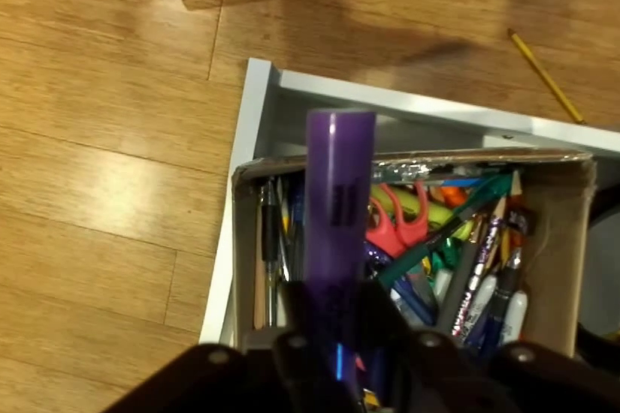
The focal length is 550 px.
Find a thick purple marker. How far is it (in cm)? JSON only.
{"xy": [340, 131], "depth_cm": 14.4}
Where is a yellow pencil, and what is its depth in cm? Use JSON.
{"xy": [515, 37], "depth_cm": 80.9}
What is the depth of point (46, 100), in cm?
93.8
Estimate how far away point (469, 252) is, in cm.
36.9
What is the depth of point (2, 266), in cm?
101.7
